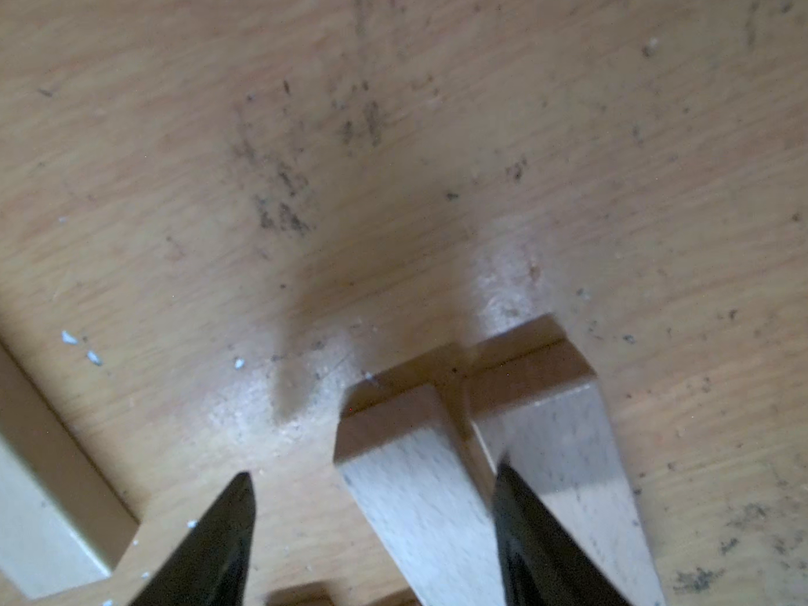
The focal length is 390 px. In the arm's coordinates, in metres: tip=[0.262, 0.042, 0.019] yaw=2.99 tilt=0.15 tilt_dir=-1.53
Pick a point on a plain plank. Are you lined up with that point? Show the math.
Plain plank: pixel (533, 399)
Where the gripper would land: (362, 493)
Gap right in the image ≈ 0.039 m
Gap up in the image ≈ 0.025 m
Image right, in the arm's axes = (cos(yaw), sin(yaw)) = (cos(2.99), sin(2.99)) = (-0.989, 0.151)
Image up, in the arm's axes = (-sin(yaw), cos(yaw)) = (-0.151, -0.989)
Move = gap right * image right + gap up * image up = 0.039 * (-0.989, 0.151) + 0.025 * (-0.151, -0.989) = (-0.042, -0.019) m
Goal = tip + move = (0.262, 0.042) + (-0.042, -0.019) = (0.220, 0.023) m
Distance to move = sqrt((-0.042)^2 + (-0.019)^2) = 0.046 m
Lined up (within 0.02 m)? 0.046 >= 0.02, so no
